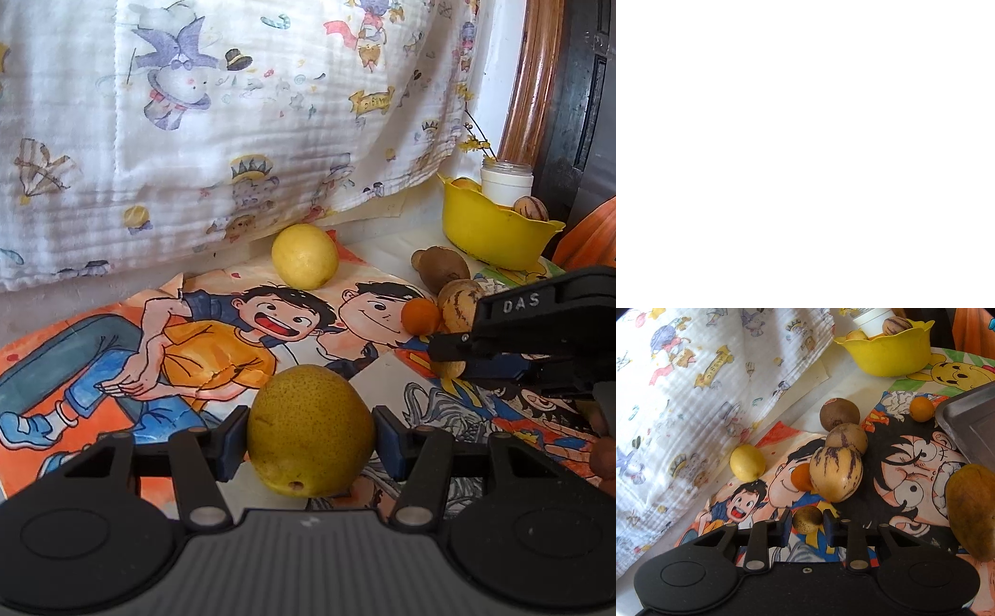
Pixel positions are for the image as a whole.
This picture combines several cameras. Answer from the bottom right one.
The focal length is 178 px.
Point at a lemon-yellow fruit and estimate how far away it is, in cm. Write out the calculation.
Position in the image: (747, 462)
Opposite edges: (734, 476), (760, 450)
Size in pixels = √((760 − 734)² + (476 − 450)²) = 37 px
True size ≈ 5.5 cm
Depth = focal length × true size ÷ size in pixels = 178 × 5.5 ÷ 37 = 26.5 cm
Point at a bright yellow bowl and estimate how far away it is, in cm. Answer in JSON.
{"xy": [888, 356], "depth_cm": 23.2}
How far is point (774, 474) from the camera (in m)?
0.27
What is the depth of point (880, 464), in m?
0.18
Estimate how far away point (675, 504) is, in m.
0.21
